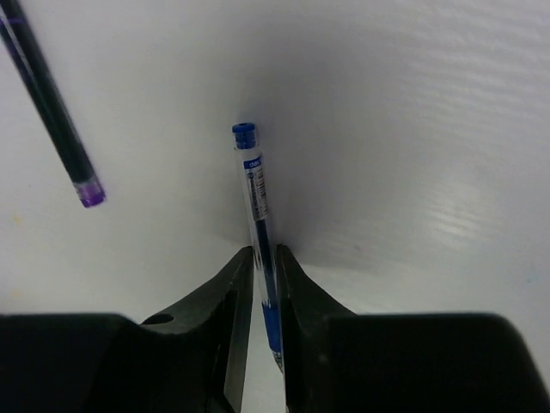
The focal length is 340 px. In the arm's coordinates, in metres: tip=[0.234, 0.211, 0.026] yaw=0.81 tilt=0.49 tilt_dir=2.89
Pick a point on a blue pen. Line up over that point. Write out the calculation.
Blue pen: pixel (247, 148)
Spot straight below the gripper: (265, 251)
Error right in the image ~ -0.005 m
Error up in the image ~ 0.047 m
Image right, in the arm's axes = (cos(yaw), sin(yaw)) = (cos(0.81), sin(0.81)) = (0.689, 0.724)
Image up, in the arm's axes = (-sin(yaw), cos(yaw)) = (-0.724, 0.689)
Move = error right * image right + error up * image up = -0.005 * (0.689, 0.724) + 0.047 * (-0.724, 0.689) = (-0.037, 0.029) m
Target = tip + move = (0.234, 0.211) + (-0.037, 0.029) = (0.197, 0.240) m
Length of the move = sqrt((-0.037)**2 + 0.029**2) = 0.047 m
Lined up already (within 0.02 m)? 0.047 >= 0.02, so no
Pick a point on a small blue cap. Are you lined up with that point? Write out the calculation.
Small blue cap: pixel (243, 131)
Spot straight below the gripper: (265, 251)
Error right in the image ~ -0.005 m
Error up in the image ~ 0.053 m
Image right, in the arm's axes = (cos(yaw), sin(yaw)) = (cos(0.81), sin(0.81)) = (0.689, 0.724)
Image up, in the arm's axes = (-sin(yaw), cos(yaw)) = (-0.724, 0.689)
Move = error right * image right + error up * image up = -0.005 * (0.689, 0.724) + 0.053 * (-0.724, 0.689) = (-0.042, 0.033) m
Target = tip + move = (0.234, 0.211) + (-0.042, 0.033) = (0.192, 0.244) m
Length of the move = sqrt((-0.042)**2 + 0.033**2) = 0.053 m
Lined up (within 0.02 m)? 0.053 >= 0.02, so no
